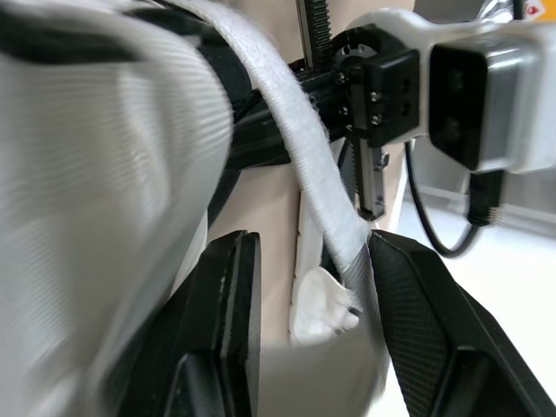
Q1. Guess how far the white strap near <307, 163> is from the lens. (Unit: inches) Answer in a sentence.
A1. The z-distance from the camera to the white strap near <307, 163> is 3.2 inches.

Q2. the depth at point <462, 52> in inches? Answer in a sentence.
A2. Seen from the camera, point <462, 52> lies at a depth of 4.2 inches.

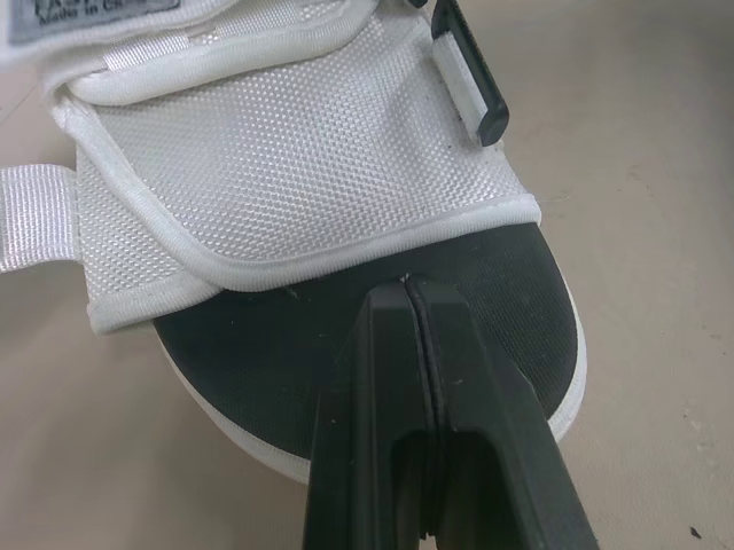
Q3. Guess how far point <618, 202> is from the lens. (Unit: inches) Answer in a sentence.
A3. The z-distance from the camera to point <618, 202> is 5.2 inches.

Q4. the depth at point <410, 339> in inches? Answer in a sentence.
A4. Seen from the camera, point <410, 339> lies at a depth of 2.6 inches.

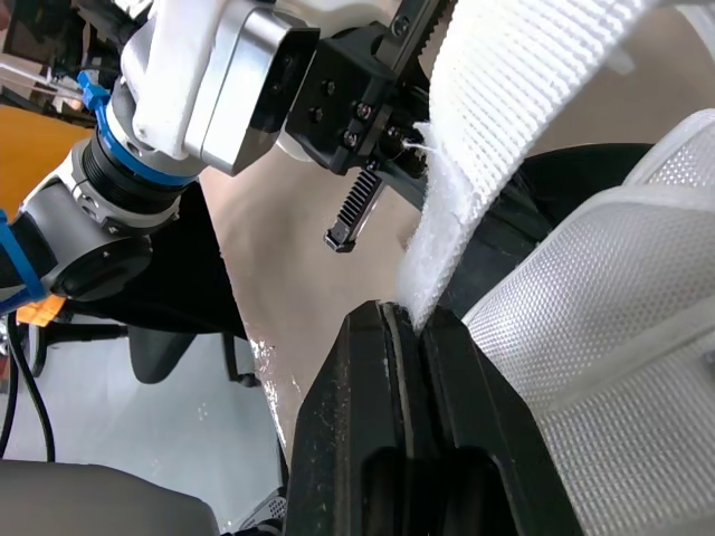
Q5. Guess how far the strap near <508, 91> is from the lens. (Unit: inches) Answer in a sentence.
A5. The z-distance from the camera to the strap near <508, 91> is 2.5 inches.

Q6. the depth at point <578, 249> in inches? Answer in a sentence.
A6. Seen from the camera, point <578, 249> lies at a depth of 4.4 inches.

